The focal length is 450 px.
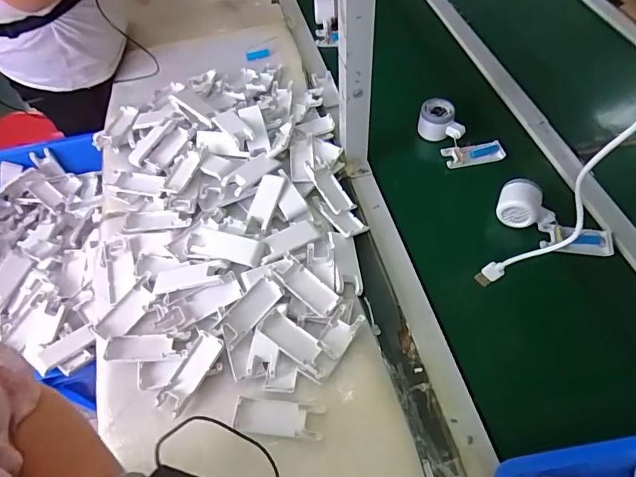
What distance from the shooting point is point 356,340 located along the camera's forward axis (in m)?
0.58

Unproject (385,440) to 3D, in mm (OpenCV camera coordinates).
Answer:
(76, 228, 508)

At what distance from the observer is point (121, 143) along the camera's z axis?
80.3 centimetres

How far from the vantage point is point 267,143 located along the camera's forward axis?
772 mm

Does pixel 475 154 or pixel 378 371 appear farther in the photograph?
pixel 475 154

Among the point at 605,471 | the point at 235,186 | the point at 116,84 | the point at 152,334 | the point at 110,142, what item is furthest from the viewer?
the point at 116,84

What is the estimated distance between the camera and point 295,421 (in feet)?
1.71

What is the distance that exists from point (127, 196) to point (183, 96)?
0.824 feet

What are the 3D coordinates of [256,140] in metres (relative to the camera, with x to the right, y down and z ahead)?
(-0.104, -0.166, 0.763)

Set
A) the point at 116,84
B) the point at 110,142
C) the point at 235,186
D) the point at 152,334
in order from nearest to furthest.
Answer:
1. the point at 152,334
2. the point at 235,186
3. the point at 110,142
4. the point at 116,84

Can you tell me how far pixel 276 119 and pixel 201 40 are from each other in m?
0.40

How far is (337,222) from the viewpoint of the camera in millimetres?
686

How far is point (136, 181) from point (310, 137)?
29.5cm

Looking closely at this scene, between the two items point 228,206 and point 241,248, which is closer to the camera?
point 241,248

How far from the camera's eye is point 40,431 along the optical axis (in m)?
0.34

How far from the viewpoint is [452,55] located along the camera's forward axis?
0.88 m

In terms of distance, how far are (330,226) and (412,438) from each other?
1.025ft

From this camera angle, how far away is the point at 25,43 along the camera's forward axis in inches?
31.96

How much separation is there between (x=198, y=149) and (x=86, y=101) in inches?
13.87

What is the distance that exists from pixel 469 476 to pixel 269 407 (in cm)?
23.6

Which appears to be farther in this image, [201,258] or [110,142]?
[110,142]

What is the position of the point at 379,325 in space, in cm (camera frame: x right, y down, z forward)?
(8.2, 11.7, 60.2)

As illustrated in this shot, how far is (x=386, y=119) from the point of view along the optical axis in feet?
2.93
